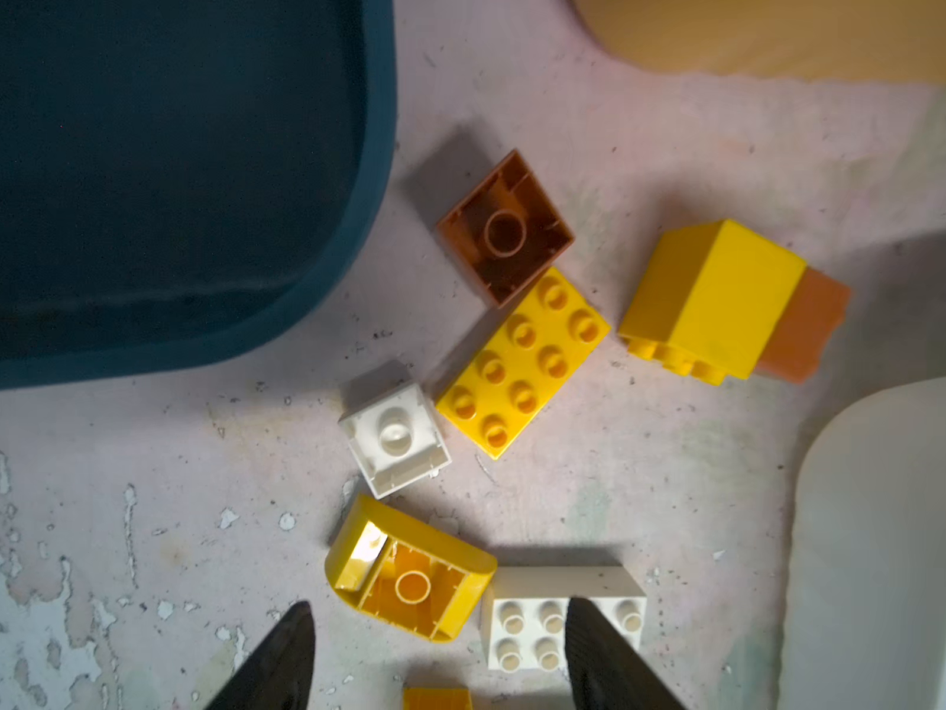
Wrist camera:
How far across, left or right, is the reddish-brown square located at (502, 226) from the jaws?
right: 0.022 meters
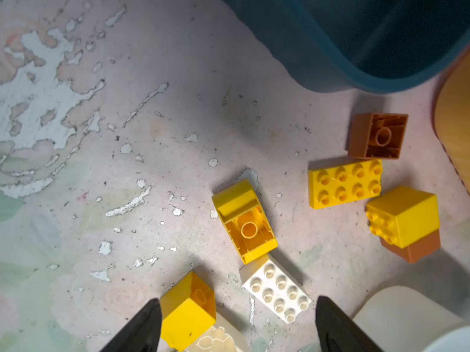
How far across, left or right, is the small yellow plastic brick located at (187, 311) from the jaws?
left: 0.038 meters
